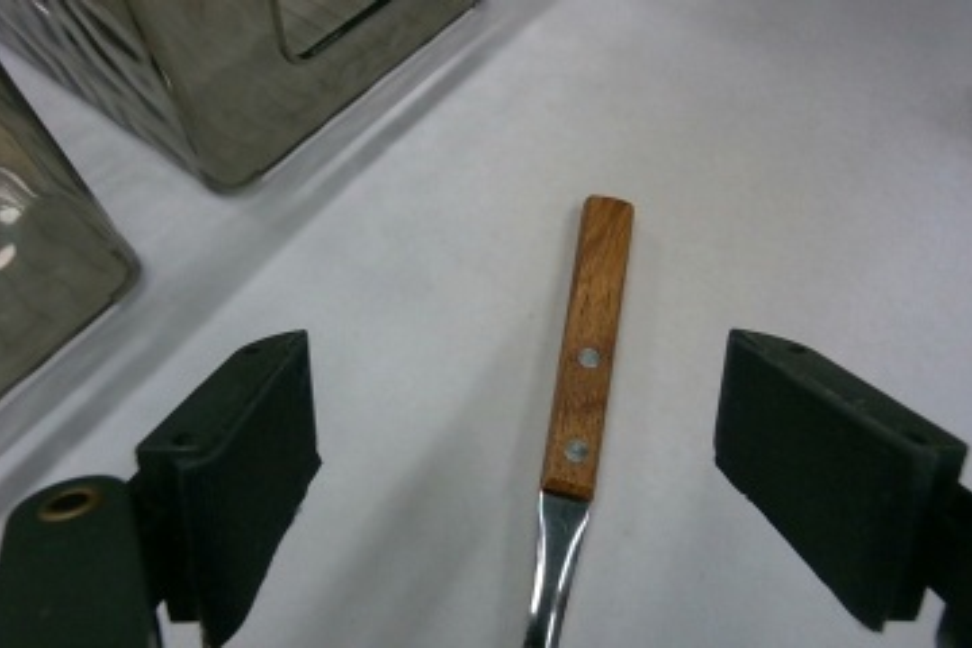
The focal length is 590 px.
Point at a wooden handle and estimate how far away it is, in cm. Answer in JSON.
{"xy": [606, 220], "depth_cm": 18.4}
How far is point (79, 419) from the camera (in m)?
0.152
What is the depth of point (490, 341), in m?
0.173
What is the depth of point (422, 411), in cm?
16.1
